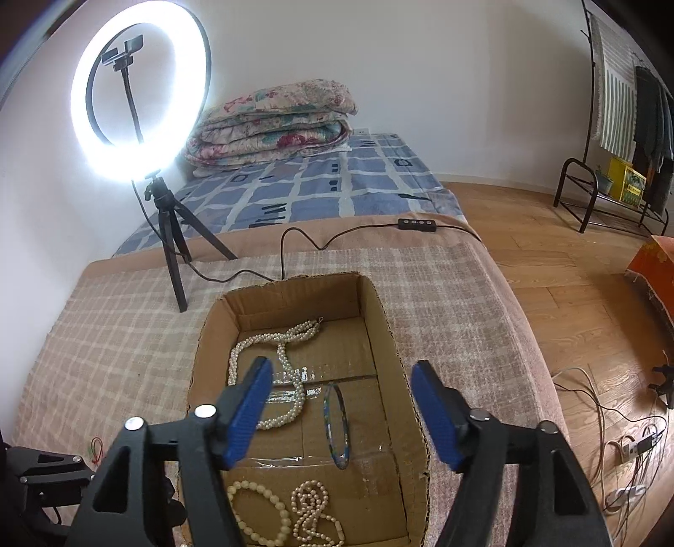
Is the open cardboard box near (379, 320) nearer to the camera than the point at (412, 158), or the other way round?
open cardboard box near (379, 320)
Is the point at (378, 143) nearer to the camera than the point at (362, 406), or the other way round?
point at (362, 406)
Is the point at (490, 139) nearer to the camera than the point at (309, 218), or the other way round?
point at (309, 218)
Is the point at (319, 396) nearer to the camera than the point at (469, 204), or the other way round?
point at (319, 396)
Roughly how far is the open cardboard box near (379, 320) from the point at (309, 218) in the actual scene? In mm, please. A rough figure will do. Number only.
363
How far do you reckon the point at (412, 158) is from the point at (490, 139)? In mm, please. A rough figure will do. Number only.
884
